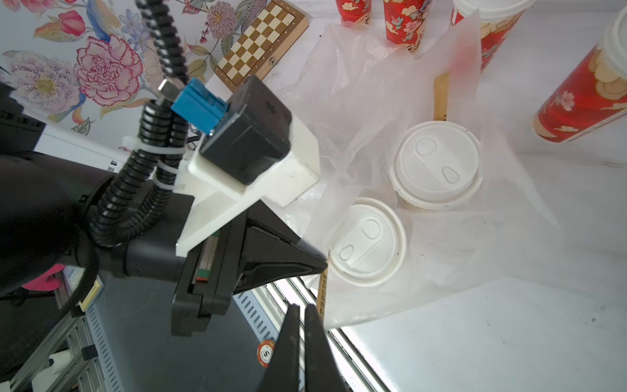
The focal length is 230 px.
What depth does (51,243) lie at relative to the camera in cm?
9.7

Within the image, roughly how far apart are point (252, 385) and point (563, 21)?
78.8cm

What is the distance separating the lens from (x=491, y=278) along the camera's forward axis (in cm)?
35.8

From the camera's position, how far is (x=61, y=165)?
119 millimetres

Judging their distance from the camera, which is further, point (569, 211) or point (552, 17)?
point (552, 17)

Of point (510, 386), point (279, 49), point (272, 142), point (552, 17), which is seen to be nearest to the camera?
point (272, 142)

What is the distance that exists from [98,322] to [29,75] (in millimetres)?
544

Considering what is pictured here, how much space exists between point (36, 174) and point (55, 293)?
0.832 metres

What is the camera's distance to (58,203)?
102 mm

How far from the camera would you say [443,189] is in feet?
0.760

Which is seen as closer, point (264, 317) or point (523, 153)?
point (523, 153)

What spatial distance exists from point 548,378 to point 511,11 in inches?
16.61

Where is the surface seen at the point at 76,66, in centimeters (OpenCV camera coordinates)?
(-52.0, -26.3, 46.3)

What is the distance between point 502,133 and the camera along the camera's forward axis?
0.386 m

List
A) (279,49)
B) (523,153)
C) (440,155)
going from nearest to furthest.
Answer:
1. (440,155)
2. (523,153)
3. (279,49)

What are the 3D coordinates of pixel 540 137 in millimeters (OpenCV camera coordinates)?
(347, -84, 372)

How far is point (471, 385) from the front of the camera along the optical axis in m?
0.342

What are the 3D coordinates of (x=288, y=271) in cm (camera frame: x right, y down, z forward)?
(-2.0, 5.2, 17.4)

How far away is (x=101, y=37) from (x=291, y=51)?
1.370 feet

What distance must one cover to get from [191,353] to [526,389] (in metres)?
0.554

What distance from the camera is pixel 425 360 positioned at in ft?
1.186

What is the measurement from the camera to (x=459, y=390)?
1.129 ft

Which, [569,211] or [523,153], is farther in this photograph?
[523,153]
